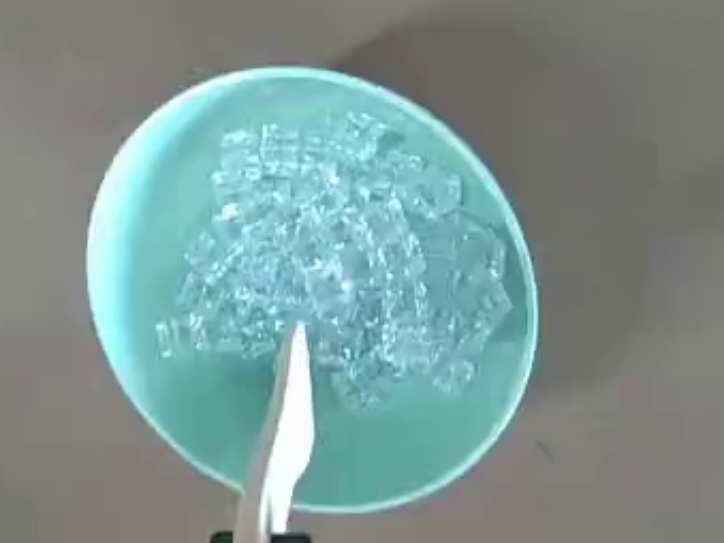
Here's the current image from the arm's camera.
Question: What's the straight distance from point x=103, y=142 over to point x=669, y=428 in cm? A rough figure will do. Format: JSON
Answer: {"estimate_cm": 34}

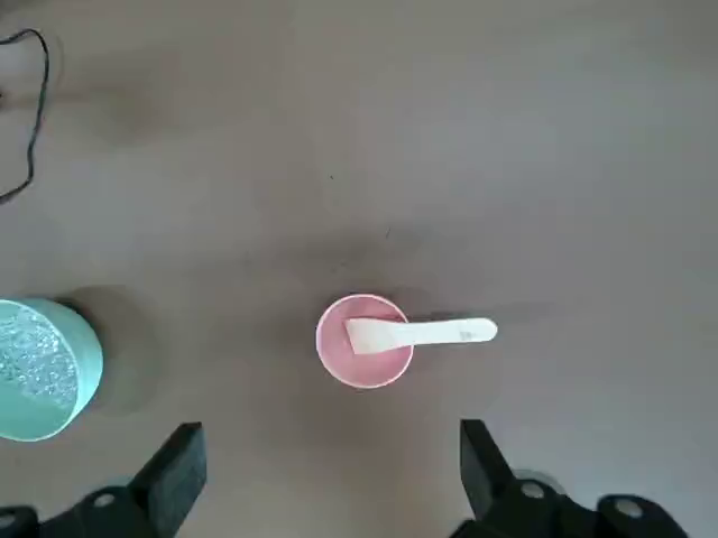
Question: What's the straight distance from point x=169, y=326 over to point x=157, y=481 in cm? A rough figure will do. Format: JSON
Answer: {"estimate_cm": 57}

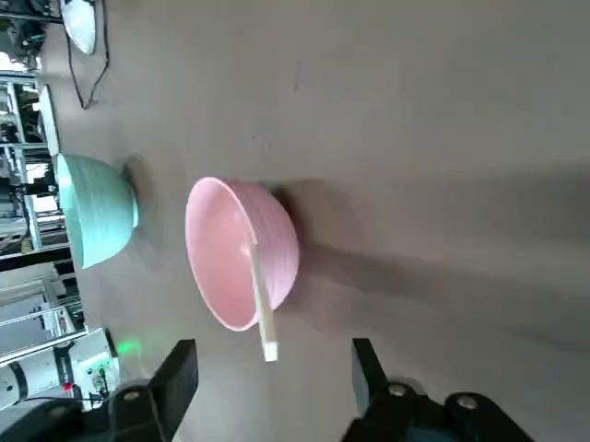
Question: What's the straight distance from point x=432, y=205 over to point x=128, y=40 in cm? A rough figure will do. Format: JSON
Answer: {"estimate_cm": 53}

